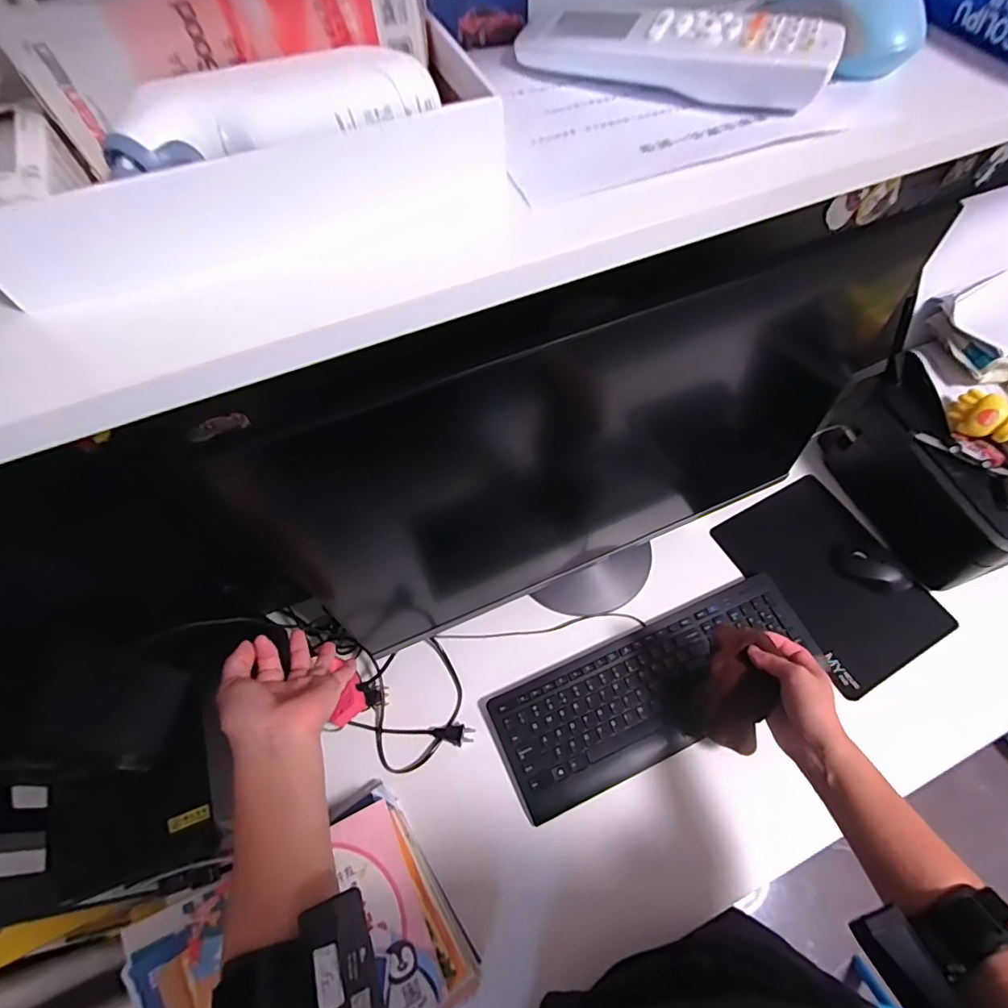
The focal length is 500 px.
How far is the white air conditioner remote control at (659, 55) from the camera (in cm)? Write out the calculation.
Edges: (516, 36), (835, 69)
True span across the view ≈ 16.2 cm
Span in pixels = √((835 − 516)² + (69 − 36)²) = 321 px
Distance from the camera = focal length × true span / span in pixels = 500 × 16.2 / 321 = 25.2 cm
